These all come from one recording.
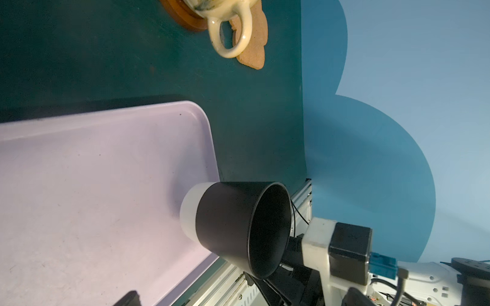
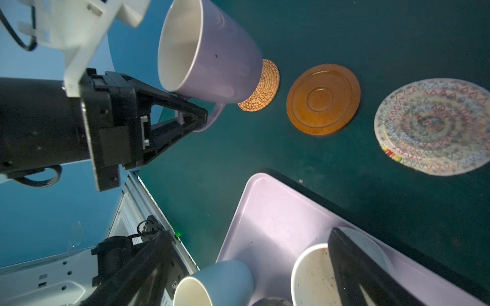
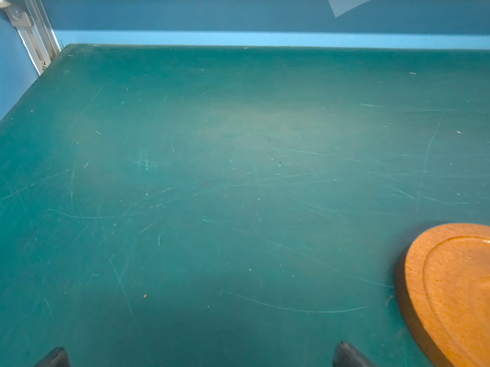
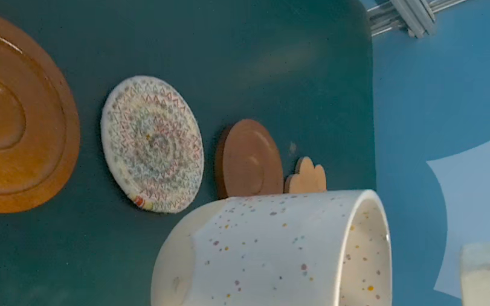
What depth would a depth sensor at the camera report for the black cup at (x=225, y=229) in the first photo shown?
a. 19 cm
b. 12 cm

a. 19 cm

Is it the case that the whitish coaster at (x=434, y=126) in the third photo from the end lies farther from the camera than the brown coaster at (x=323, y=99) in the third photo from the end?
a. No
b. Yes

a. No

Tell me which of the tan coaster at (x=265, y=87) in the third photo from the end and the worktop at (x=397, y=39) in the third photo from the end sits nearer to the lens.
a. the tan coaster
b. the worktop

b. the worktop

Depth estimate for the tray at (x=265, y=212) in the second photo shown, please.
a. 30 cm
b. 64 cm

a. 30 cm

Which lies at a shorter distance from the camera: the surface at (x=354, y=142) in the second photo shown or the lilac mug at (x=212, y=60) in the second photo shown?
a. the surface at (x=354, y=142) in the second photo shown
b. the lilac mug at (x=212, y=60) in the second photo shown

b. the lilac mug at (x=212, y=60) in the second photo shown

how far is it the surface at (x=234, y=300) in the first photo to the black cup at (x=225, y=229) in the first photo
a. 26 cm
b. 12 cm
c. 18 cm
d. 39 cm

a. 26 cm

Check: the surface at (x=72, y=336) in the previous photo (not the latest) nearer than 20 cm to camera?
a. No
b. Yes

b. Yes

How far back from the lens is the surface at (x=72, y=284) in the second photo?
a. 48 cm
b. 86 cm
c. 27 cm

c. 27 cm

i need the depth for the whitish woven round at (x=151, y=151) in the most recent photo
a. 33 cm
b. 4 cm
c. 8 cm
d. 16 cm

a. 33 cm

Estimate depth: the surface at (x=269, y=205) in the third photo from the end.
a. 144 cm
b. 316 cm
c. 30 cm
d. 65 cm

c. 30 cm

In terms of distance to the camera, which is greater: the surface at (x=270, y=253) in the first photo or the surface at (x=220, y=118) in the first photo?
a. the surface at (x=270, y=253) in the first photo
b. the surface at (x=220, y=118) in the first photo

b. the surface at (x=220, y=118) in the first photo

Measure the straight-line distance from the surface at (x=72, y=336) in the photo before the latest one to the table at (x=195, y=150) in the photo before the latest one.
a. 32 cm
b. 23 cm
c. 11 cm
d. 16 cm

d. 16 cm

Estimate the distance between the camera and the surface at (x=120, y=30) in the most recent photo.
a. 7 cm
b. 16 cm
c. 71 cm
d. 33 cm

d. 33 cm

